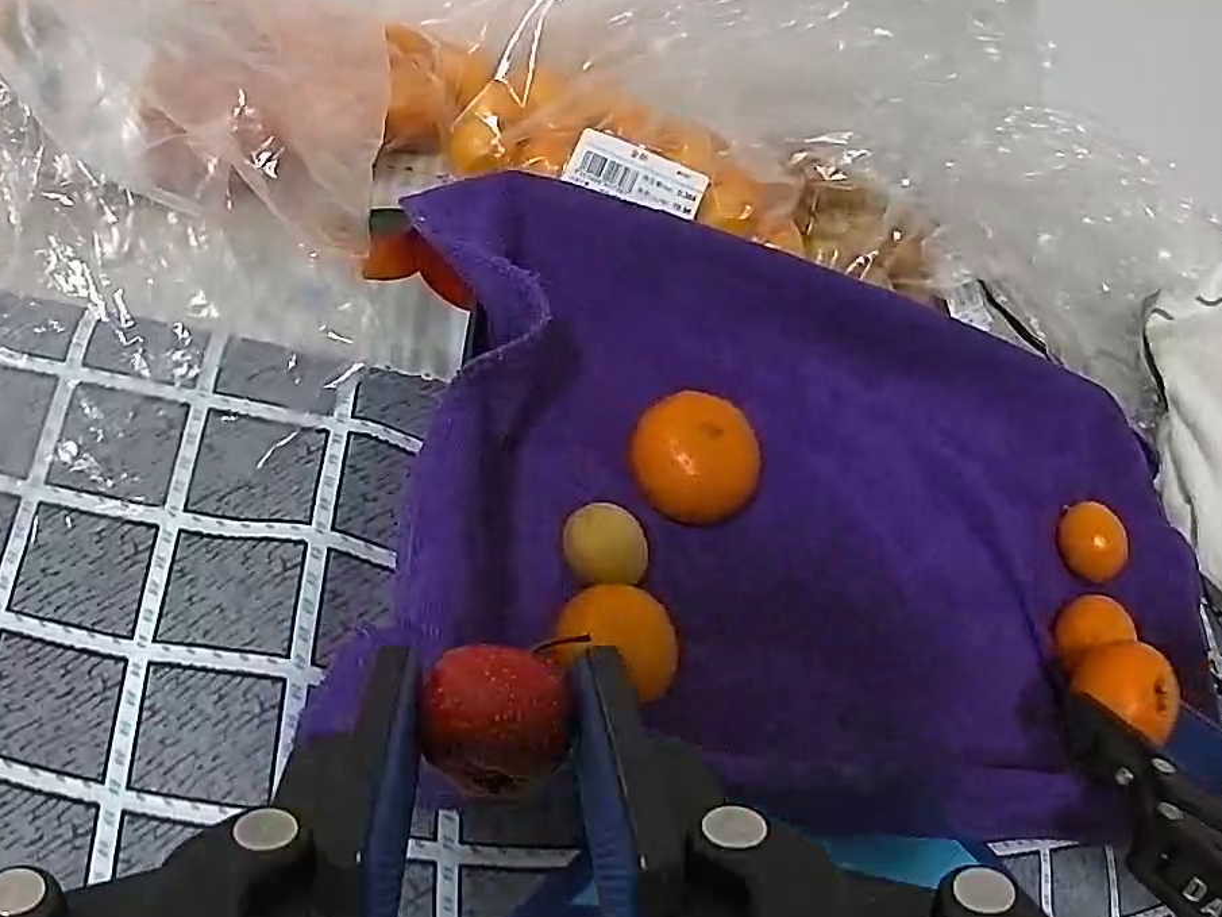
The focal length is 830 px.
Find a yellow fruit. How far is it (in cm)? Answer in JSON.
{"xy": [601, 543], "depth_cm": 22.5}
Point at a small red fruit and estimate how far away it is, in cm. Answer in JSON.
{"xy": [496, 706], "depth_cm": 10.9}
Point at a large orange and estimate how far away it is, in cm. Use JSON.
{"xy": [1126, 677], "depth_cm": 21.1}
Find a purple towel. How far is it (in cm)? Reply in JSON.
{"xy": [863, 621], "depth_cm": 25.6}
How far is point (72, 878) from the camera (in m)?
0.16
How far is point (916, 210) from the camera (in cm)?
35.3
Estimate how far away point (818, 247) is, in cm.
36.0
